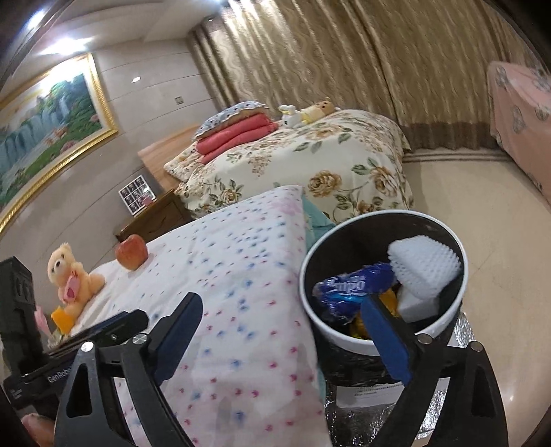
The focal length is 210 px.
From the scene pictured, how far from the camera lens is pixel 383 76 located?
3.964 ft

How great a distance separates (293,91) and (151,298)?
2.053 m

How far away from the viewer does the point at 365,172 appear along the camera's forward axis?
746 mm

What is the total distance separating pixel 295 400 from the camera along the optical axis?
0.125 meters

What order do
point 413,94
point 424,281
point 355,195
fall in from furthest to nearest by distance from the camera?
point 413,94, point 355,195, point 424,281

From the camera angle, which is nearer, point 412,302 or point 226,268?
point 412,302

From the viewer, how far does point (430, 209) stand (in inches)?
34.55

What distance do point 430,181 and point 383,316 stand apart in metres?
1.385

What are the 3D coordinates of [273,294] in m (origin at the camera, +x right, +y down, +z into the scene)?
(-0.007, 0.061, 0.217)

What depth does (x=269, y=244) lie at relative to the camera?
29.3 centimetres

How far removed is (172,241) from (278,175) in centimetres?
63.6

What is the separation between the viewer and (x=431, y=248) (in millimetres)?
182

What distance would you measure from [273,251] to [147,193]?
61.27 inches

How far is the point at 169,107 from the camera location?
164.1 cm

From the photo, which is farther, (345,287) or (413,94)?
(413,94)

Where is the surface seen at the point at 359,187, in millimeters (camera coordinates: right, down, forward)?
(312, -194, 786)

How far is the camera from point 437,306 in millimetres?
182

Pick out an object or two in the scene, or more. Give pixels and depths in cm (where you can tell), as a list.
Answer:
- blue wrapper [351,292]: 21.0 cm
- white foam net [425,266]
- teddy bear [71,278]
- orange scrap [61,318]
- white-rimmed black trash bin [444,323]: 12.7 cm
